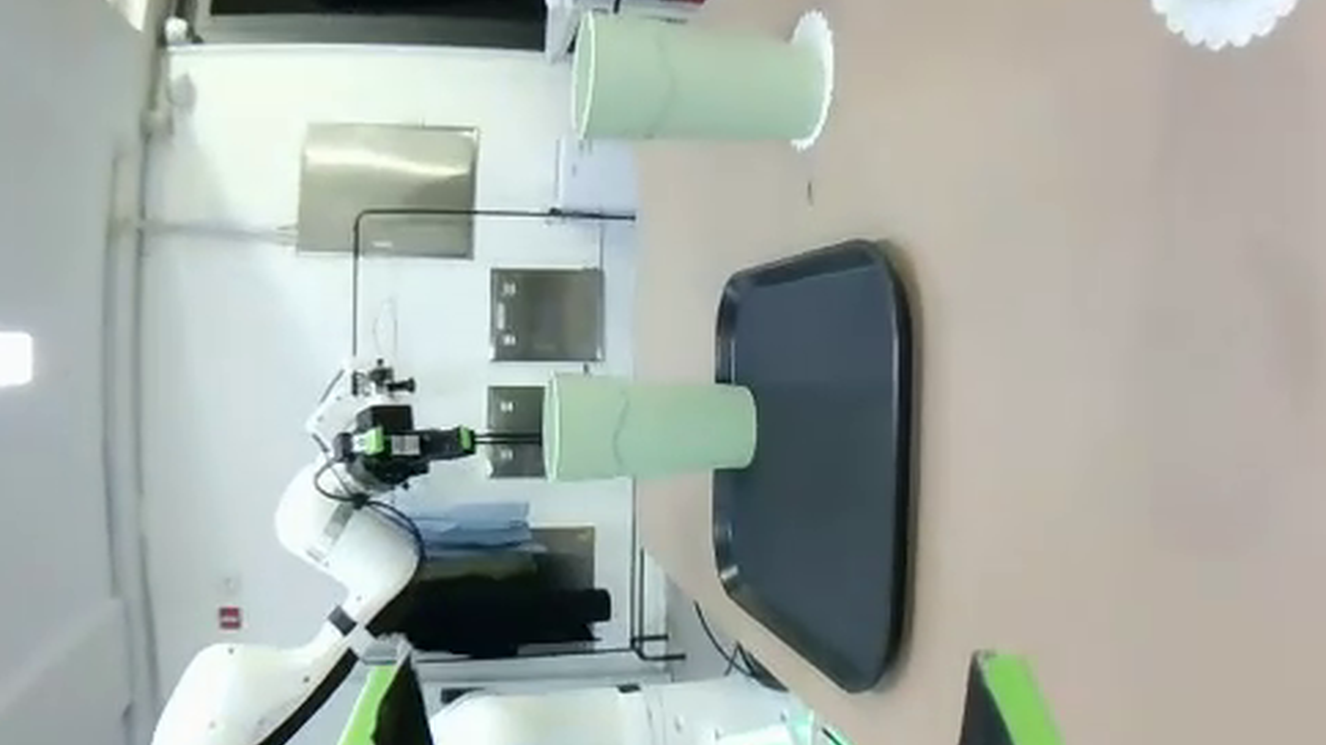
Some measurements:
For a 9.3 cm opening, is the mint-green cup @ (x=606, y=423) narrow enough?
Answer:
yes
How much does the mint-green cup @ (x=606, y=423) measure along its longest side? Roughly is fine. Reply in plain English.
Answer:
I'd put the mint-green cup @ (x=606, y=423) at 16 cm.
